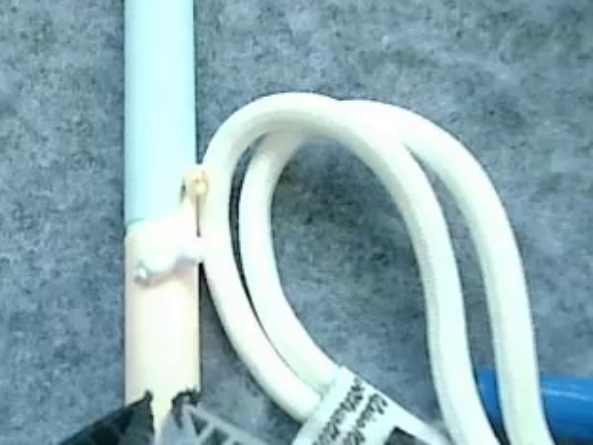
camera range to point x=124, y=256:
144 millimetres.
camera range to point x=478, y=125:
150 millimetres.
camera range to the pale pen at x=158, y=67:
144 millimetres.
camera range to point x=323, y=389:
134 millimetres.
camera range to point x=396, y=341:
142 millimetres.
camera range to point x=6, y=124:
150 millimetres.
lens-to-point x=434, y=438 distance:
131 millimetres.
